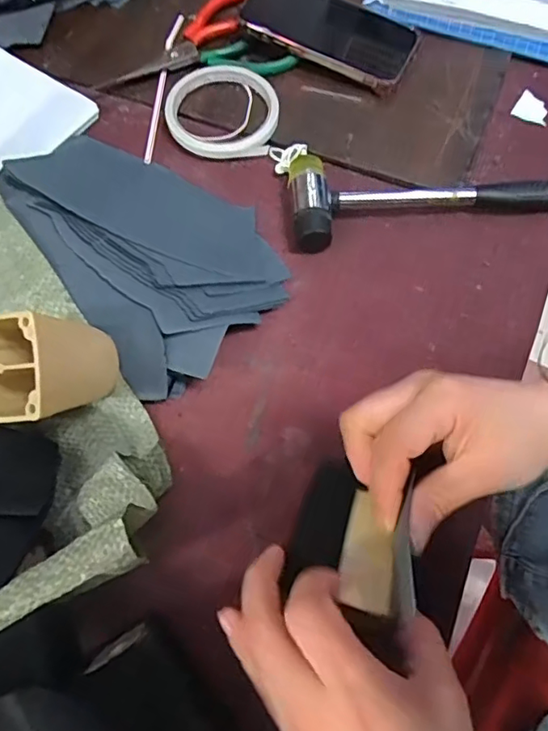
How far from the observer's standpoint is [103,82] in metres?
0.472

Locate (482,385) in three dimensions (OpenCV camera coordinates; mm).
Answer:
(106, 10, 280)

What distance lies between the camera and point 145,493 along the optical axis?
309 millimetres

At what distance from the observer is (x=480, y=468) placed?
0.886 ft

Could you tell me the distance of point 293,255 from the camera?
40.8cm

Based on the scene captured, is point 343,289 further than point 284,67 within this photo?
No

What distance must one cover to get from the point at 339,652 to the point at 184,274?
9.66 inches

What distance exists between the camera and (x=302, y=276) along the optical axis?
15.79 inches

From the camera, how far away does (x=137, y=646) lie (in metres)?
0.262

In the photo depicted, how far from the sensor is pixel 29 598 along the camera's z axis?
0.250 metres

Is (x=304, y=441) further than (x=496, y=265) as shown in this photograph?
No

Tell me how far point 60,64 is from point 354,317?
35.2 centimetres

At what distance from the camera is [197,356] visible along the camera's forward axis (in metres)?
0.347

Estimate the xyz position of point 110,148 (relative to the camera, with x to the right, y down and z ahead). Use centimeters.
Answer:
(-13.0, -17.2, 43.8)

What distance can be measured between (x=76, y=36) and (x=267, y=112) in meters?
0.201

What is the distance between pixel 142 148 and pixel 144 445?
0.799 ft

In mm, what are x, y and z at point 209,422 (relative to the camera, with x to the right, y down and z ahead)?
(-41, 37, 356)

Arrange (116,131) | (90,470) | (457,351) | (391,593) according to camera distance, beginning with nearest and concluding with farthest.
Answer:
(391,593) < (90,470) < (457,351) < (116,131)

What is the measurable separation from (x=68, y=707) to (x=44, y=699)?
11 mm

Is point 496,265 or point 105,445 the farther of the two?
point 496,265

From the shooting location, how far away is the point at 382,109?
0.460 meters

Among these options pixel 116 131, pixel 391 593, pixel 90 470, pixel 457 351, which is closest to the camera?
pixel 391 593

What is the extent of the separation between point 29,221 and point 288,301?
18.7 centimetres
